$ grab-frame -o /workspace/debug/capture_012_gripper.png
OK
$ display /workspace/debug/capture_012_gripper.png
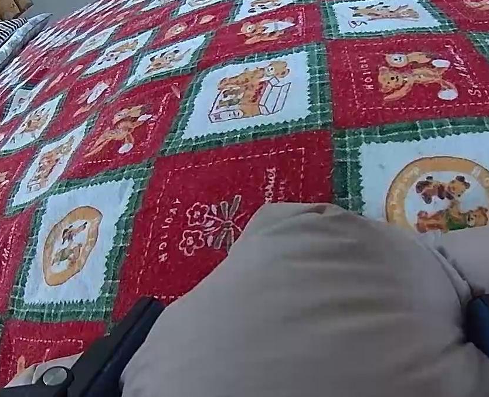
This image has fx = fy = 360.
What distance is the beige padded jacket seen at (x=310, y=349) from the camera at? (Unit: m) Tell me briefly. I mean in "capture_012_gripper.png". I'd say 0.063 m.
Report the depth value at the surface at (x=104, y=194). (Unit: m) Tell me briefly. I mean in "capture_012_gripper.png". The depth is 0.201 m.
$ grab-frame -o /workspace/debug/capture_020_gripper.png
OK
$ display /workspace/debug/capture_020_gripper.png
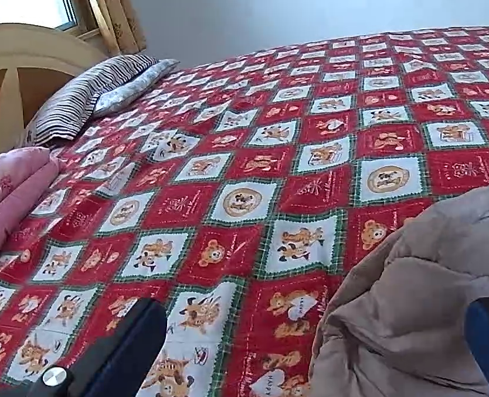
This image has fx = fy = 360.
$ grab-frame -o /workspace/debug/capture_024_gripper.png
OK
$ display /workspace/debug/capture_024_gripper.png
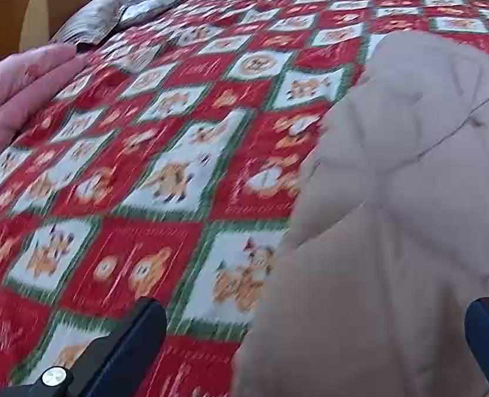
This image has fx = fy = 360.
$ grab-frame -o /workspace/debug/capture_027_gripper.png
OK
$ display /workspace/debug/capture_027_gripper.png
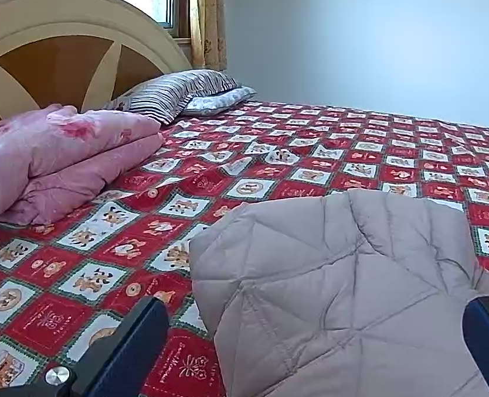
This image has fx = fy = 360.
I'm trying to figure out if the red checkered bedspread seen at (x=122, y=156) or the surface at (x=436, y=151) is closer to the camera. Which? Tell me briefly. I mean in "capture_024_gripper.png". That would be the surface at (x=436, y=151).
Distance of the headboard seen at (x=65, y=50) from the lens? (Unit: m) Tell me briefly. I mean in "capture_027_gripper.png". Depth: 1.117 m.
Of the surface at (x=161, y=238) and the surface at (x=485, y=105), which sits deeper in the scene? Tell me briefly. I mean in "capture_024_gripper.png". Farther: the surface at (x=161, y=238)
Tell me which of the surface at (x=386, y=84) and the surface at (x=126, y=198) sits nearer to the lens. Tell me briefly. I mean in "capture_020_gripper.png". The surface at (x=126, y=198) is in front.
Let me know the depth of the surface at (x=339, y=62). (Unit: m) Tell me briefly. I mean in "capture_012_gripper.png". Its depth is about 0.203 m.
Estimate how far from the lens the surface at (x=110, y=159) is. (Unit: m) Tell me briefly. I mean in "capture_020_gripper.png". 0.780 m.
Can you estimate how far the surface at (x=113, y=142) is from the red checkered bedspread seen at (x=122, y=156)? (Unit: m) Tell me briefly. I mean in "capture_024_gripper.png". About 0.050 m apart.
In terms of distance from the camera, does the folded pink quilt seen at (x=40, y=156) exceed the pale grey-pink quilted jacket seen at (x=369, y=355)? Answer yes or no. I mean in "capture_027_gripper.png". yes
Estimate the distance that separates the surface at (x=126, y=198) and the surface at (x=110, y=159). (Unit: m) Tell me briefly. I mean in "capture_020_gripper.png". Straight line: 0.247 m.
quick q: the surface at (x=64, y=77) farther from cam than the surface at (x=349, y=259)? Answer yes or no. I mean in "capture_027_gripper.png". yes
